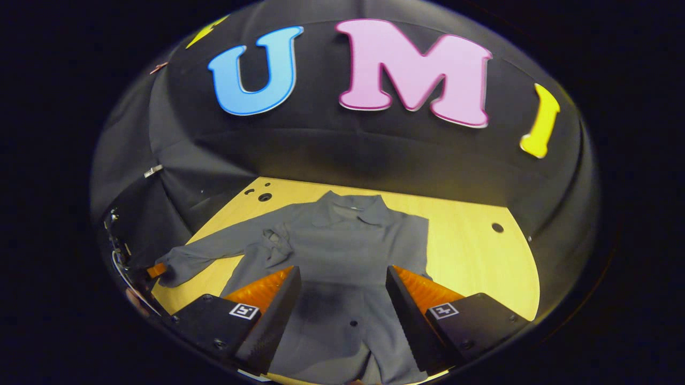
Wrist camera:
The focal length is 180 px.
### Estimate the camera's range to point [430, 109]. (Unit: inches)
Around 12.3 inches.

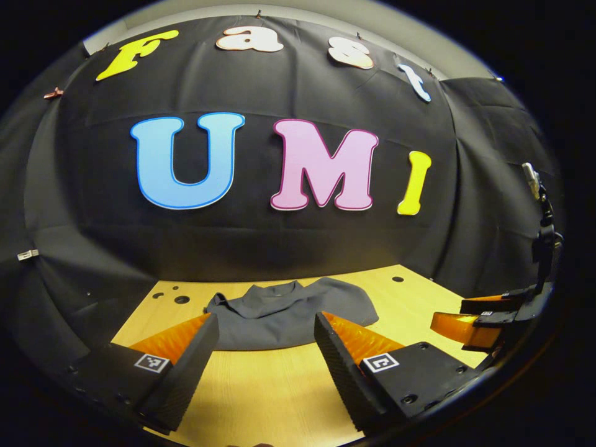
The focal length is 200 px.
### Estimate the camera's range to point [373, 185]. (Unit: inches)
Around 25.6 inches.

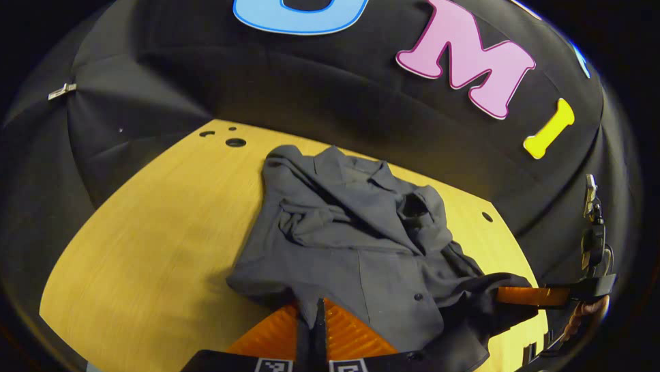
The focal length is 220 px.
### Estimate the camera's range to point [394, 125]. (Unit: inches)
Around 21.6 inches.

